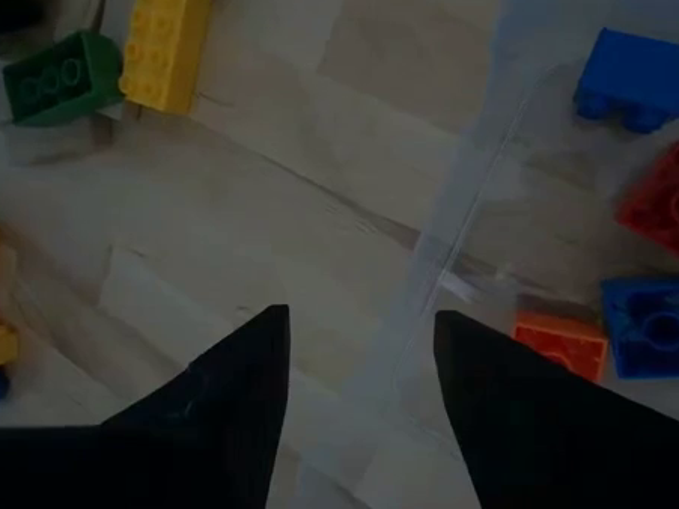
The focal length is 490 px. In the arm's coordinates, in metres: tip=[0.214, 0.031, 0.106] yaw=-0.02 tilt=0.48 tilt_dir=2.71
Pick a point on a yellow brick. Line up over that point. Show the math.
Yellow brick: at (172, 6)
Going straight down, the gripper lands at: (461, 241)
Gap right in the image ≈ -0.140 m
Gap up in the image ≈ 0.108 m
Image right, in the arm's axes = (cos(yaw), sin(yaw)) = (cos(-0.02), sin(-0.02)) = (1.000, -0.020)
Image up, in the arm's axes = (-sin(yaw), cos(yaw)) = (0.020, 1.000)
Move = gap right * image right + gap up * image up = -0.140 * (1.000, -0.020) + 0.108 * (0.020, 1.000) = (-0.138, 0.111) m
Target = tip + move = (0.214, 0.031) + (-0.138, 0.111) = (0.076, 0.142) m
Length of the move = sqrt((-0.138)^2 + 0.111^2) = 0.177 m
Lined up before the move (within 0.02 m)? 0.177 >= 0.02, so no
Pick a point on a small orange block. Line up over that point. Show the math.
Small orange block: at (569, 342)
Going straight down, the gripper lands at: (461, 241)
Gap right in the image ≈ 0.045 m
Gap up in the image ≈ -0.029 m
Image right, in the arm's axes = (cos(yaw), sin(yaw)) = (cos(-0.02), sin(-0.02)) = (1.000, -0.020)
Image up, in the arm's axes = (-sin(yaw), cos(yaw)) = (0.020, 1.000)
Move = gap right * image right + gap up * image up = 0.045 * (1.000, -0.020) + (-0.029) * (0.020, 1.000) = (0.044, -0.030) m
Target = tip + move = (0.214, 0.031) + (0.044, -0.030) = (0.258, 0.001) m
Length of the move = sqrt(0.044^2 + (-0.030)^2) = 0.053 m
Lined up before the move (within 0.02 m)? 0.053 >= 0.02, so no
